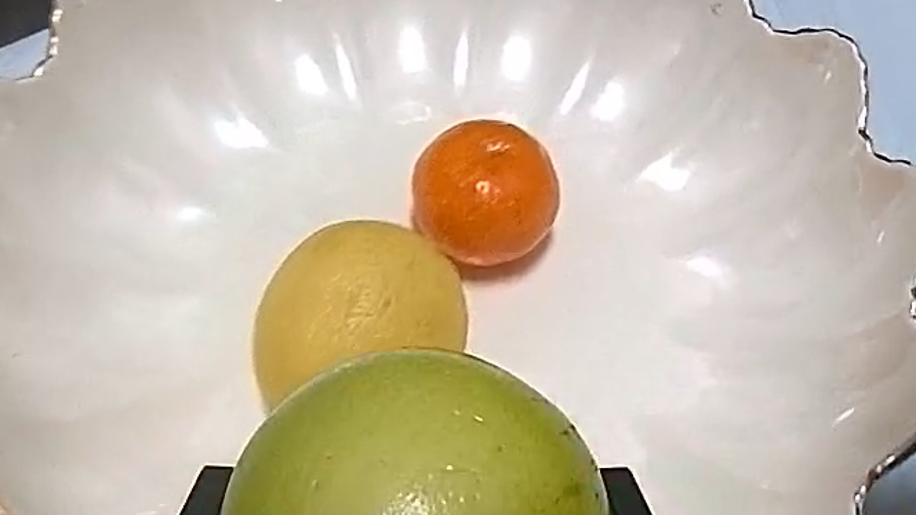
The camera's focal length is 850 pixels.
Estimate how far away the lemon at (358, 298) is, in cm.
21.0
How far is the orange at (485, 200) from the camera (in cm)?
25.4
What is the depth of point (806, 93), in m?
0.255
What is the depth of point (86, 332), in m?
0.231
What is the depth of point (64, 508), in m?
0.171
